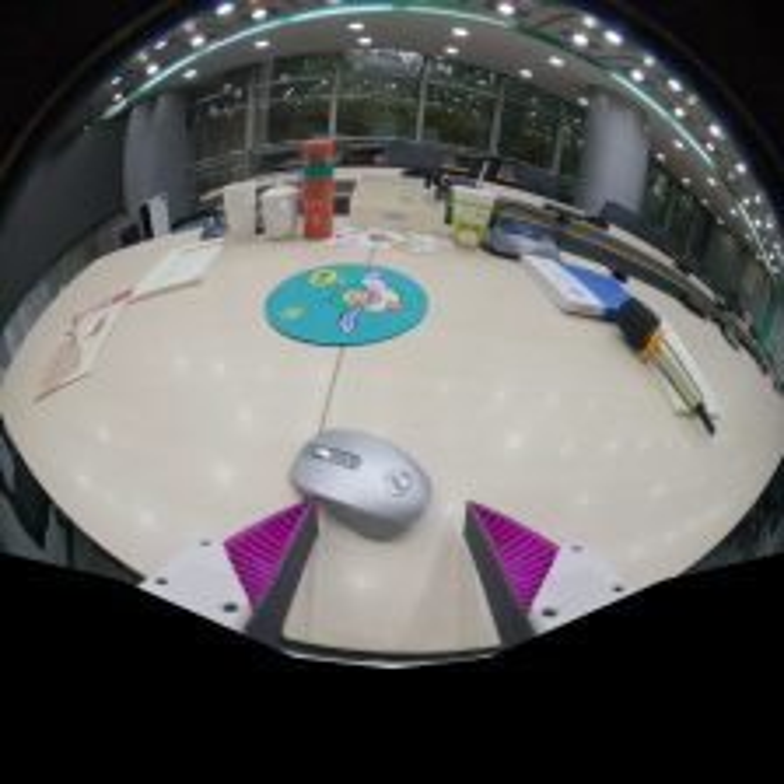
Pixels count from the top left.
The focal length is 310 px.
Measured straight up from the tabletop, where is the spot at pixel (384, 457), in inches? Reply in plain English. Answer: It's 1.3 in up.
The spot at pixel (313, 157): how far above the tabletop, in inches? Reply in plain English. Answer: Its height is 7.2 in.
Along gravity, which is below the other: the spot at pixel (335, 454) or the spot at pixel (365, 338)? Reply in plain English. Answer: The spot at pixel (365, 338) is lower.
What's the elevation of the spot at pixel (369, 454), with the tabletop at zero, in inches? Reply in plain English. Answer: Its height is 1.3 in.
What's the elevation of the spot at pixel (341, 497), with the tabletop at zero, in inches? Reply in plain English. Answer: Its height is 1.1 in.
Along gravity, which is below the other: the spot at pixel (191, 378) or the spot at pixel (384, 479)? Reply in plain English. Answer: The spot at pixel (191, 378) is lower.
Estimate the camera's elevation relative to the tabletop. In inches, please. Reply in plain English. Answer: It's 8.1 in up.
